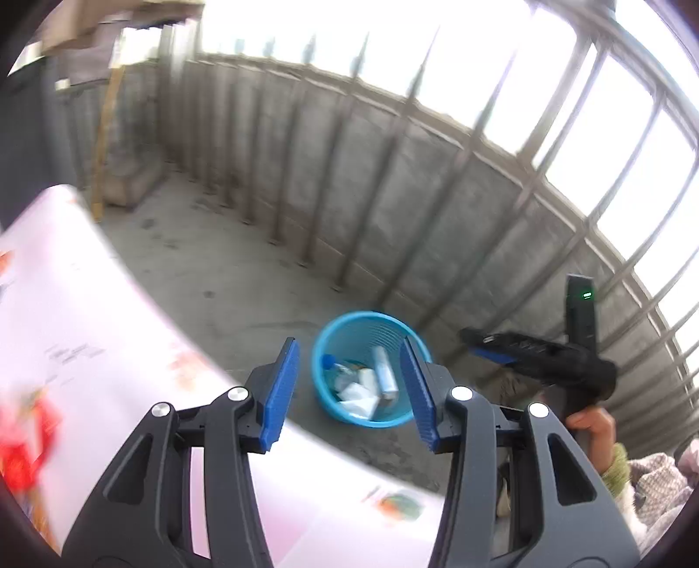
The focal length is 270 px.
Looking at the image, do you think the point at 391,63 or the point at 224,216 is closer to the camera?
the point at 391,63

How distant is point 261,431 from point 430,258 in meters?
0.758

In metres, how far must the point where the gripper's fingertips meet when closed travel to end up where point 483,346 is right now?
0.161

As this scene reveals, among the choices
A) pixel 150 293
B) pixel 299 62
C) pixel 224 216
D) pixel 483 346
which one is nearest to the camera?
pixel 483 346

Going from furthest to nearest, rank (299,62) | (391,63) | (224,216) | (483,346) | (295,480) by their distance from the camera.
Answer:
(224,216) > (299,62) > (391,63) > (483,346) > (295,480)

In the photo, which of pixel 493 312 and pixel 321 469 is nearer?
pixel 321 469

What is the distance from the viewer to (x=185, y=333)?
2.038 ft

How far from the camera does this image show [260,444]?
0.061 metres

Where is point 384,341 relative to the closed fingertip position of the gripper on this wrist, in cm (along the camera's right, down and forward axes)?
(7.7, 10.8, 47.2)

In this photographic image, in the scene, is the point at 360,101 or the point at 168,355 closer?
the point at 168,355

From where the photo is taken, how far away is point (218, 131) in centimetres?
82.7

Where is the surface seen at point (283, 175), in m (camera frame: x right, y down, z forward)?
(-0.204, -0.314, 0.758)

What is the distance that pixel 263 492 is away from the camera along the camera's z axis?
130 millimetres

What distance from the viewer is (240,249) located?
0.860 metres

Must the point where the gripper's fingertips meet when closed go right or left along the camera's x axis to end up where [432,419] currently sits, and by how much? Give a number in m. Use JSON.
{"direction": "right", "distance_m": 0.024}

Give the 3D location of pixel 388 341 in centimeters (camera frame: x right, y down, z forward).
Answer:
(8.7, 14.5, 59.8)

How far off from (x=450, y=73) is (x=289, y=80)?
45.1 cm

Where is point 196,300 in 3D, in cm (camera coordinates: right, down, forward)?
(-45.1, 6.5, 69.3)

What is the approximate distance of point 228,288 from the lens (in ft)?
2.467

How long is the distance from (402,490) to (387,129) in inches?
28.21

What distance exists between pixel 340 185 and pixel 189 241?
56.0 cm

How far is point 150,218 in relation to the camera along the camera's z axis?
2.729 feet

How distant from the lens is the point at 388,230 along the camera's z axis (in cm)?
79.6

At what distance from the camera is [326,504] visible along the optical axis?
0.136 metres

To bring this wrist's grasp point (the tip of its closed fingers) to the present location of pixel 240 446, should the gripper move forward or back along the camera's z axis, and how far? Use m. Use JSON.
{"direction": "back", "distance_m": 0.071}

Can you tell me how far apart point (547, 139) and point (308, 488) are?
71.9 cm

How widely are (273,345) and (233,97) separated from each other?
82.1 centimetres
